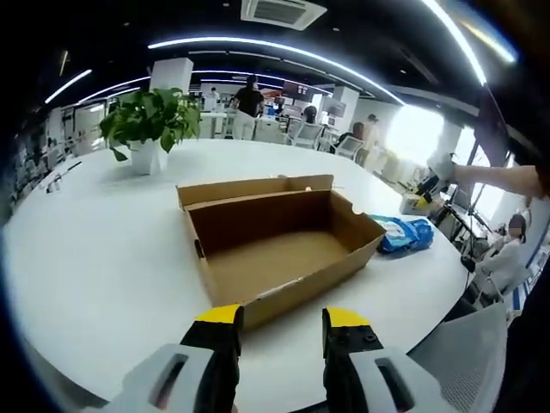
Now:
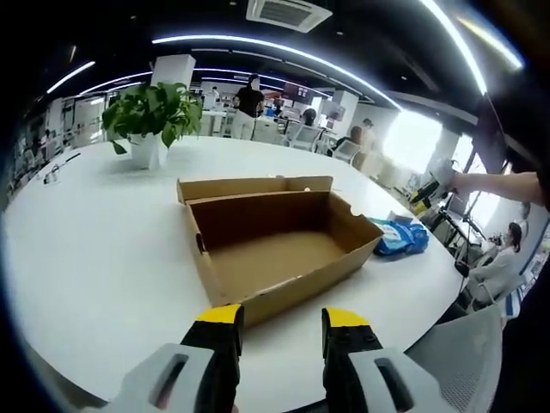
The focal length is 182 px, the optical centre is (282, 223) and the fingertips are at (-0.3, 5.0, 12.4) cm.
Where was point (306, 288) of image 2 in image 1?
[308, 289]
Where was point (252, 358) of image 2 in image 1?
[251, 358]
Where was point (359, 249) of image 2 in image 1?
[362, 248]
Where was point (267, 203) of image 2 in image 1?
[268, 205]
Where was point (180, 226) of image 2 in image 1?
[181, 231]
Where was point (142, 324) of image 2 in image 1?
[144, 327]
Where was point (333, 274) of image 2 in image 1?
[335, 273]
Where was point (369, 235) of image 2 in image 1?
[371, 233]
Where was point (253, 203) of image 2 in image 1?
[254, 205]
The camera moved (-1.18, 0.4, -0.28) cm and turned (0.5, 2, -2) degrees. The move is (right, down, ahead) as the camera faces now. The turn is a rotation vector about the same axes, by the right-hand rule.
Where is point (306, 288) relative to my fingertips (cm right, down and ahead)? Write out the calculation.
Same point in image 1: (308, 289)
Lens distortion: small
Without the rotation = (308, 289) rotated by (-0.5, -2, 2) degrees = (299, 291)
Disparity in x = 299 - 306 = -7 px, too small to triangulate
Depth ≈ 21.7 cm
Right of the camera ≈ 3.0 cm
Down from the camera ≈ 8.1 cm
From the fingertips = (right, down, depth) - fingertips = (3.0, 8.1, 21.7) - (-0.3, 5.0, 12.4) = (3.3, 3.1, 9.3) cm
If I closed now, would that point be between the fingertips? no
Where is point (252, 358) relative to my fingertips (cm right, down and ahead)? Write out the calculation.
Same point in image 1: (251, 358)
Lens distortion: too large to triangulate
Depth ≈ 16.6 cm
Right of the camera ≈ -3.5 cm
Down from the camera ≈ 15.6 cm
From the fingertips = (right, down, depth) - fingertips = (-3.5, 15.6, 16.6) - (-0.3, 5.0, 12.4) = (-3.2, 10.6, 4.2) cm
If I closed now, would that point be between the fingertips? no
